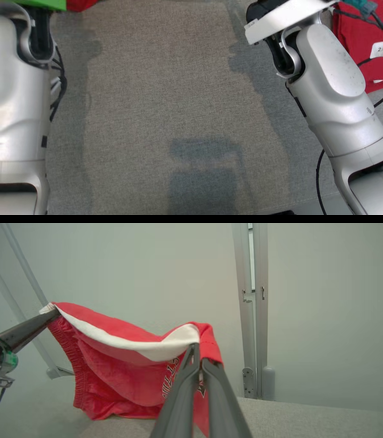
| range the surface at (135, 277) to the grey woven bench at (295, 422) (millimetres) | 580 |
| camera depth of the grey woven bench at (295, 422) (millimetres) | 227 |
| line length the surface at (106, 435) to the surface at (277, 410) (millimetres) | 288 |
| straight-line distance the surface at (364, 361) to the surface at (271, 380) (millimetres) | 246 |
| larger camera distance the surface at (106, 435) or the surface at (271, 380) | surface at (271, 380) |
